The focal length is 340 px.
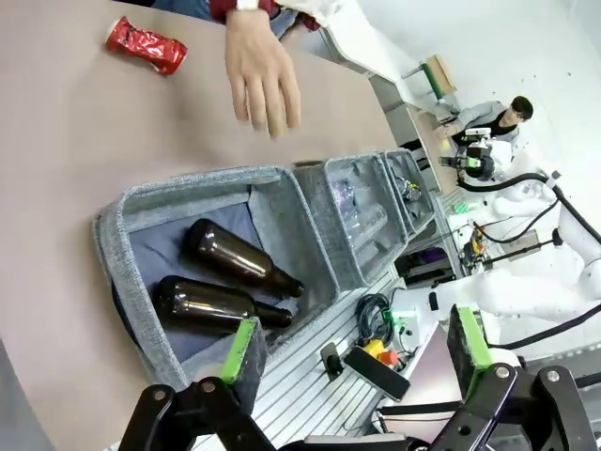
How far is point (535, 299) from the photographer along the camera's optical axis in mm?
729

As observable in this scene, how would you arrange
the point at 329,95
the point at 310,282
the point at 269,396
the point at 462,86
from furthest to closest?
the point at 462,86 > the point at 329,95 > the point at 269,396 > the point at 310,282

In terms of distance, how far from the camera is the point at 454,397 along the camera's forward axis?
99.4cm

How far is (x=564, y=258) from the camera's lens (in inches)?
106.89

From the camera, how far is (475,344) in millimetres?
101

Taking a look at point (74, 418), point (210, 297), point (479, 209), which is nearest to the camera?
point (74, 418)

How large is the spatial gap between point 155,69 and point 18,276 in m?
0.358

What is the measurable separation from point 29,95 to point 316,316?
1.554ft

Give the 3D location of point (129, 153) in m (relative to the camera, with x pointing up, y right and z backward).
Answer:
(0.098, -0.219, -0.390)

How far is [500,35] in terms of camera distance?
8.775 ft

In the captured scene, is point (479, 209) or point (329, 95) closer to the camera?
point (329, 95)

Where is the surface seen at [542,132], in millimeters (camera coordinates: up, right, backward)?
(962, 2356, -2631)

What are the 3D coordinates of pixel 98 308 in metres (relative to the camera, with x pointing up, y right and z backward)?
(-0.083, -0.216, -0.311)

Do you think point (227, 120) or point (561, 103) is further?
point (561, 103)

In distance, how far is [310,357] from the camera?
727 mm

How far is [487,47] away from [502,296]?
10.524 ft

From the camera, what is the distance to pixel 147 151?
0.413 metres

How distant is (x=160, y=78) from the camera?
17.91 inches

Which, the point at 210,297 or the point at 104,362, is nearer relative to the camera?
the point at 104,362

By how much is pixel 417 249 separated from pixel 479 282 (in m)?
1.335

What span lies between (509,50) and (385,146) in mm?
2895

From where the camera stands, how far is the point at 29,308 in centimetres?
25.2

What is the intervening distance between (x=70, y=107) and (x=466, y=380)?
1.515ft
